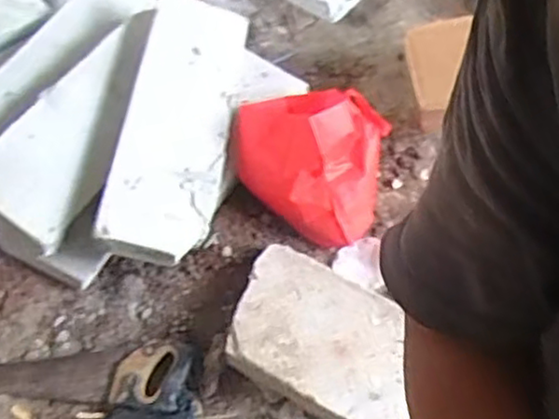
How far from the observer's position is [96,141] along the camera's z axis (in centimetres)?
146.2

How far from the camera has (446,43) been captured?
1526 millimetres

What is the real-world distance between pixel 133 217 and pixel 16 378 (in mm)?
375

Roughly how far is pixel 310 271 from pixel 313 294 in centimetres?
5.5

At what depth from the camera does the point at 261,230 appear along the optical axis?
1469 millimetres

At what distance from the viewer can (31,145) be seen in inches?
53.94

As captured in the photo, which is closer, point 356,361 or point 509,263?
point 509,263

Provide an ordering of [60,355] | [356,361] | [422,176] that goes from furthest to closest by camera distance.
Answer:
[422,176] → [60,355] → [356,361]

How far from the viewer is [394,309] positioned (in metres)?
1.339

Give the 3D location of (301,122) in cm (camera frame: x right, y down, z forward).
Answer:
(4.7, -17.7, 142.2)

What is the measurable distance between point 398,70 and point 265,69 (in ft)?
1.242

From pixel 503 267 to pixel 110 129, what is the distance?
1.309 metres

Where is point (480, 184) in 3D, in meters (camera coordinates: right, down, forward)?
(0.077, -0.010, 0.263)

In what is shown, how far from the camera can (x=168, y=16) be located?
4.961 ft

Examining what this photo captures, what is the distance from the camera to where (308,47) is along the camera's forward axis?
1.816 metres

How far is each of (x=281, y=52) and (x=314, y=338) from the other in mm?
820

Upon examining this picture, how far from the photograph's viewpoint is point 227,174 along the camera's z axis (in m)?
1.398

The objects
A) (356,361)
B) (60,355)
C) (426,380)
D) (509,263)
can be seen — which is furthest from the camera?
(60,355)

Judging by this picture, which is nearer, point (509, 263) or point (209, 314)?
point (509, 263)

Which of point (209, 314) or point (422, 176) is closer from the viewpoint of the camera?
point (209, 314)

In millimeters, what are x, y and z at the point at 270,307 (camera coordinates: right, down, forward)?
(-15, 180, 1314)

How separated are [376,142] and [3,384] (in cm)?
85.2

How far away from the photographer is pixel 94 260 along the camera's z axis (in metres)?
1.439
